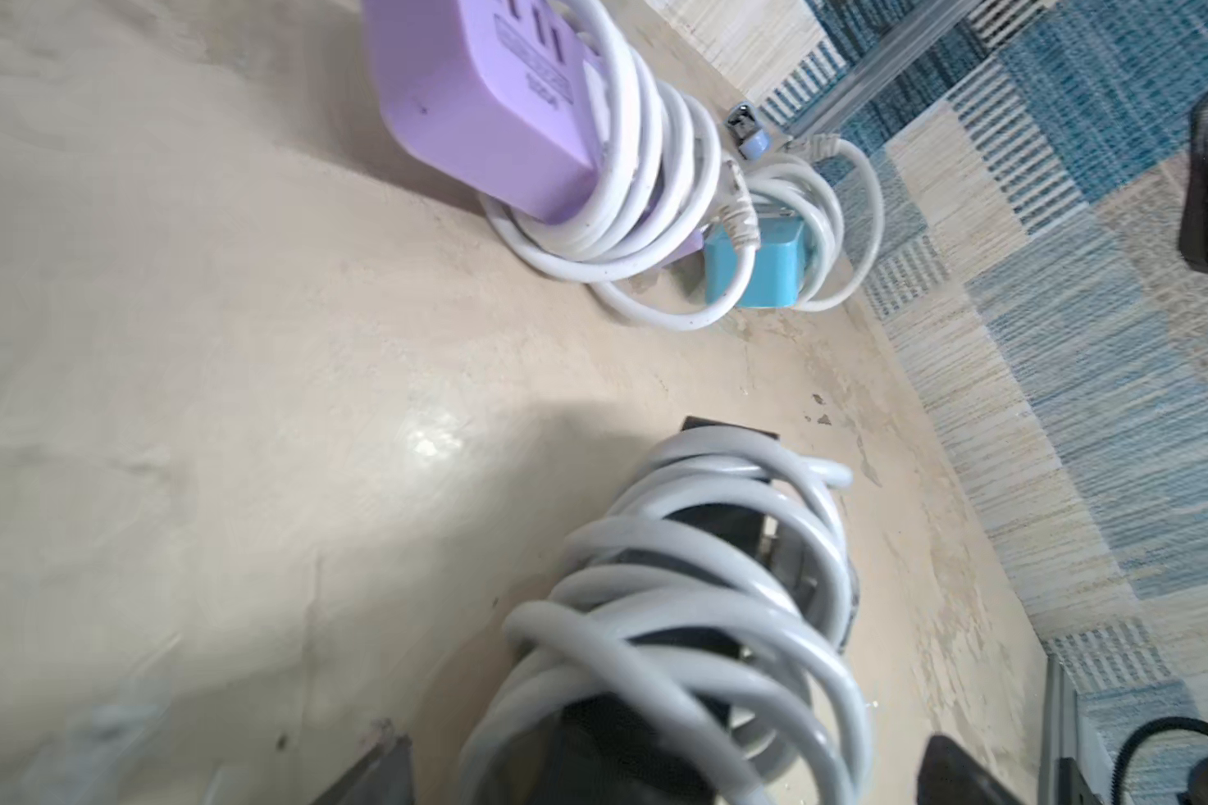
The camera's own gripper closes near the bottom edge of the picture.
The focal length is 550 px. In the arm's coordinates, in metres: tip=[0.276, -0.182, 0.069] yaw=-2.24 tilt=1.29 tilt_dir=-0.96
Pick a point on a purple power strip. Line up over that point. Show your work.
Purple power strip: at (474, 53)
Going straight down, the gripper lands at: (501, 804)
Error right in the image ≈ -0.077 m
Error up in the image ≈ 0.123 m
Image right, in the arm's axes = (cos(yaw), sin(yaw)) = (cos(-2.24), sin(-2.24)) = (-0.620, -0.784)
Image up, in the arm's axes = (-sin(yaw), cos(yaw)) = (0.784, -0.620)
Move = error right * image right + error up * image up = -0.077 * (-0.620, -0.784) + 0.123 * (0.784, -0.620) = (0.144, -0.016) m
Goal = tip + move = (0.276, -0.182) + (0.144, -0.016) = (0.420, -0.198) m
Length of the move = sqrt(0.144^2 + (-0.016)^2) = 0.145 m
Lined up before the move (within 0.02 m)? 0.145 >= 0.02, so no
